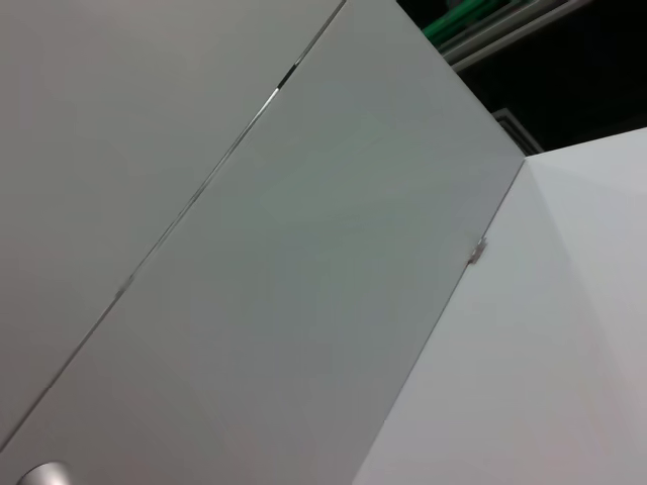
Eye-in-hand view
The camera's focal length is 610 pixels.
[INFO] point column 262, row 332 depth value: 0.772 m.
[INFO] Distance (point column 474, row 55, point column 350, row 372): 1.975 m.
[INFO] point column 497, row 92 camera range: 3.004 m.
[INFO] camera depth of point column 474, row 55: 2.483 m.
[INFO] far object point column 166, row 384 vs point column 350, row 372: Point column 350, row 372.
